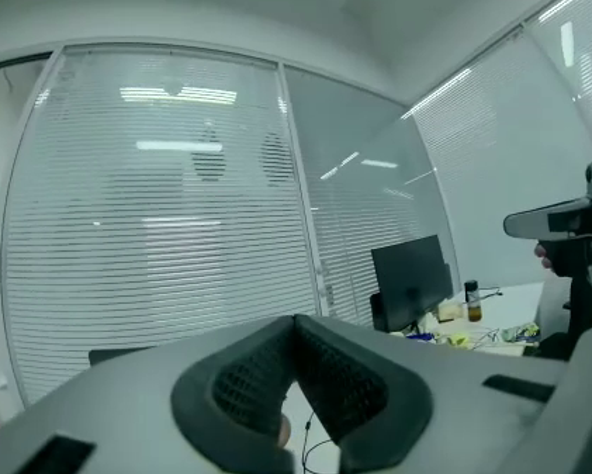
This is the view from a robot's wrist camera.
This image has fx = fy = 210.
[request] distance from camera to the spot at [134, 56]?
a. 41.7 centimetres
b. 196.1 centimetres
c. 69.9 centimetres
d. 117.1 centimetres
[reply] c.
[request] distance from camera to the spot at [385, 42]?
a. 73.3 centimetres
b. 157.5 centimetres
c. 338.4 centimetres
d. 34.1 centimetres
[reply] b.
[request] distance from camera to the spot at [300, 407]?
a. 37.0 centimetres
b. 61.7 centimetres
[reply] b.
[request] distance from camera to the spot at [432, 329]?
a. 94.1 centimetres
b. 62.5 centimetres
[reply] a.
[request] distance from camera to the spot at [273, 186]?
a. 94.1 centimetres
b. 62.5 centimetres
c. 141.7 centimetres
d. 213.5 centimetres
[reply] a.
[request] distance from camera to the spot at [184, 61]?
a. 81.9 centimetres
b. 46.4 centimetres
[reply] a.
